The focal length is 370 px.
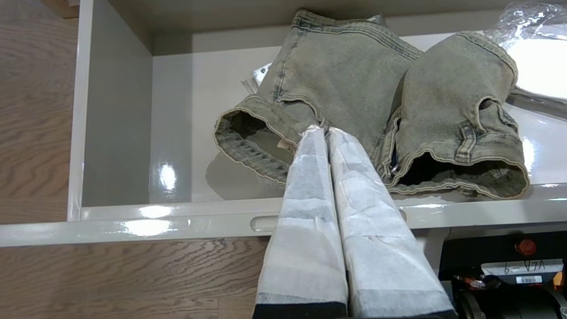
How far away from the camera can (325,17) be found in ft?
1.679

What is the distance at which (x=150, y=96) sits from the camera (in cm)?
54.5

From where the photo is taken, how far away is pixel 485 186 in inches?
11.93

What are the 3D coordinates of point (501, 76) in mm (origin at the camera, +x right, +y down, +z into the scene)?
(273, -104, 454)

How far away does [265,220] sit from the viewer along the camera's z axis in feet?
0.972

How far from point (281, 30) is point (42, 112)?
794 mm

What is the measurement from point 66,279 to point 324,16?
2.822 ft

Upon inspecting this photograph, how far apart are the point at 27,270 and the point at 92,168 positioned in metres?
0.736

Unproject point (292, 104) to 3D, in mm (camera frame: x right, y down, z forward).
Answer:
(11, -65, 446)

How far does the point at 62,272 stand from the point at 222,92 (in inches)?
27.41

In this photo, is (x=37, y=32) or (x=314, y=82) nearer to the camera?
(x=314, y=82)

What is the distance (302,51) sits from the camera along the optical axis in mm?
475

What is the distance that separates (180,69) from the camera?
557mm

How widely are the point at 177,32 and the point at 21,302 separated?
2.640 ft

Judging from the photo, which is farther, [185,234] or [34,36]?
[34,36]

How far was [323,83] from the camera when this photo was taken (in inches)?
17.63

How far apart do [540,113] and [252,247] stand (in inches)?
24.98

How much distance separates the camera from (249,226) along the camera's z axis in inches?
11.55

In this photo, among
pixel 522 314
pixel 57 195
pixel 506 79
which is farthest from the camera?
pixel 57 195

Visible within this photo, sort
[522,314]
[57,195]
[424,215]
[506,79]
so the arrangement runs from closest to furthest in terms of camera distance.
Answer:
1. [424,215]
2. [506,79]
3. [522,314]
4. [57,195]

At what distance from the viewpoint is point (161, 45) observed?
1.854ft

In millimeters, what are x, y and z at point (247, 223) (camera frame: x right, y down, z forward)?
(-28, 51, 295)

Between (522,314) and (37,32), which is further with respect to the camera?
(37,32)
